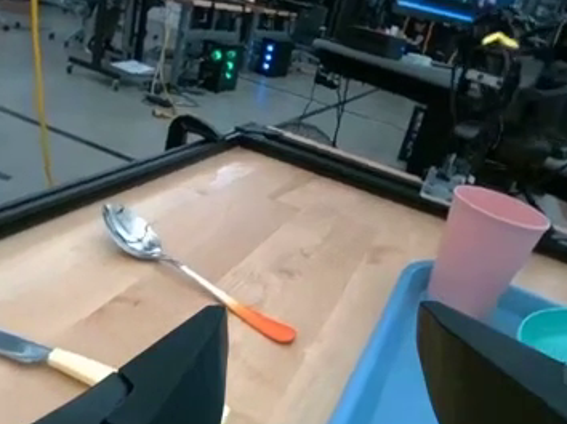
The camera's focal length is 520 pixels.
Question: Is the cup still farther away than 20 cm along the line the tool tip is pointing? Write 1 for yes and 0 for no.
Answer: 1

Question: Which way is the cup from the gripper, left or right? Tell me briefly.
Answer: Confirmed: right.

